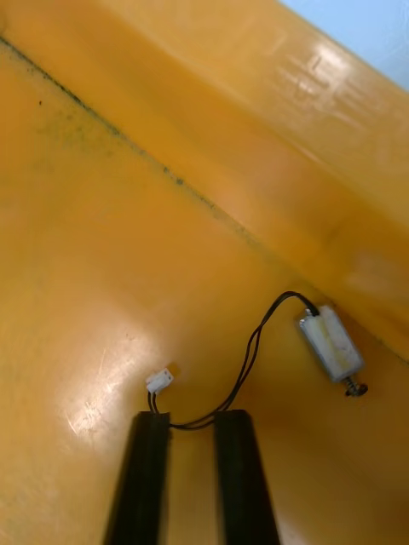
- depth of the white connector near [158, 381]
- 0.110m
- Measure the spot at pixel [290, 486] to the white connector near [158, 381], straight line.
- 0.054m
- I need to know which of the spot at pixel [339, 446] and the spot at pixel [364, 94] is farther from the camera.
- the spot at pixel [339, 446]
- Estimate the camera's range to the spot at pixel [110, 477].
- 0.112m
- Need depth of the spot at pixel [290, 486] from the camera.
- 0.106m
